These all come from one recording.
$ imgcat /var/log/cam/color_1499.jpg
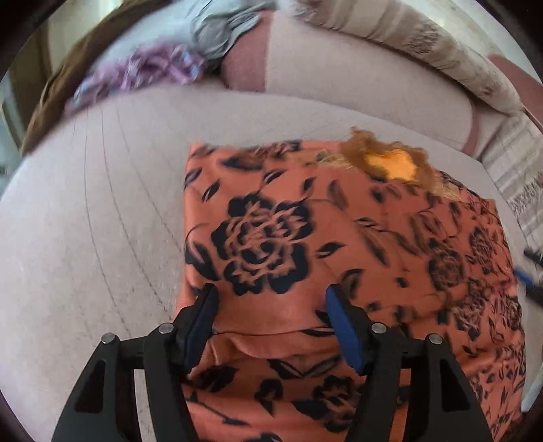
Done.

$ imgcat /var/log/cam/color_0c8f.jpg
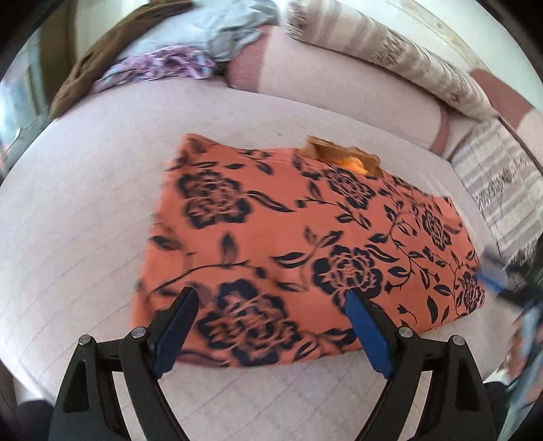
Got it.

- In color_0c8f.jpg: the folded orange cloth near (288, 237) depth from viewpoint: 19 centimeters
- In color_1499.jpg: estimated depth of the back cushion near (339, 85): 34 centimeters
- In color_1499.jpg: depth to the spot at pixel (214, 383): 9 centimeters
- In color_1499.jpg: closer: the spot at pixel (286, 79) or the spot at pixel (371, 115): the spot at pixel (286, 79)
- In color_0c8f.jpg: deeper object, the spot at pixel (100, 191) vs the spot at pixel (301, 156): the spot at pixel (301, 156)
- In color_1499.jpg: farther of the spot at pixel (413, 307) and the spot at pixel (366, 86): the spot at pixel (366, 86)
